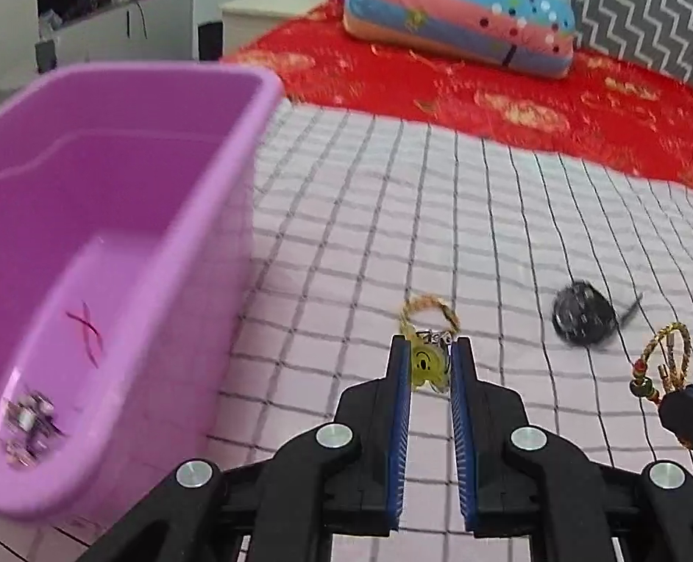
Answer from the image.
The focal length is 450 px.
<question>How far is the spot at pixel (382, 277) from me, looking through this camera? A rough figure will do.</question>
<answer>approximately 0.45 meters</answer>
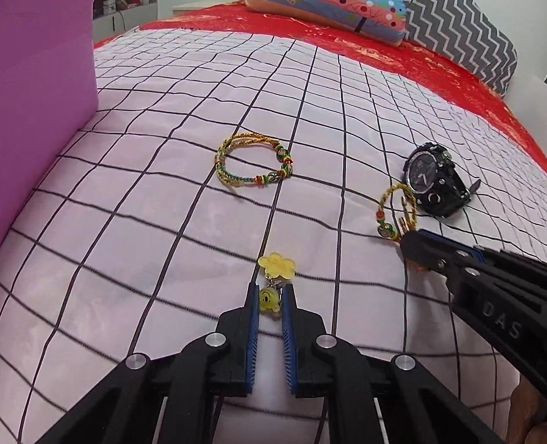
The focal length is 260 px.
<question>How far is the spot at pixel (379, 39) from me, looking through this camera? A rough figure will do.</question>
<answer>approximately 0.75 meters</answer>
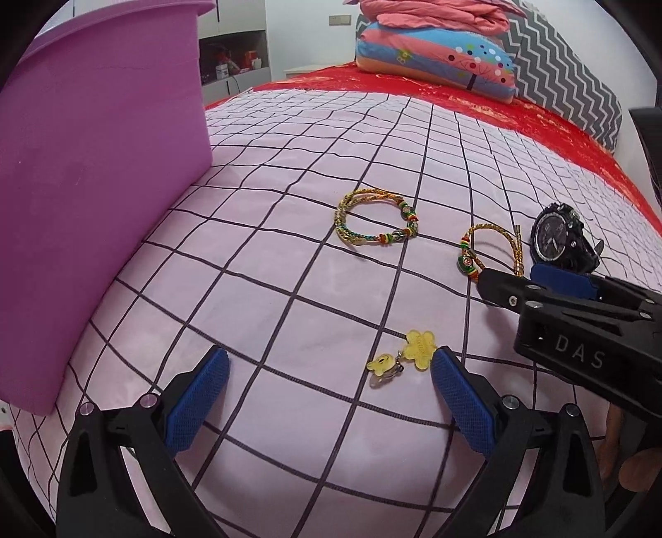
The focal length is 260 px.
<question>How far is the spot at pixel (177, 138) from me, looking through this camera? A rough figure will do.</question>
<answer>approximately 0.16 meters</answer>
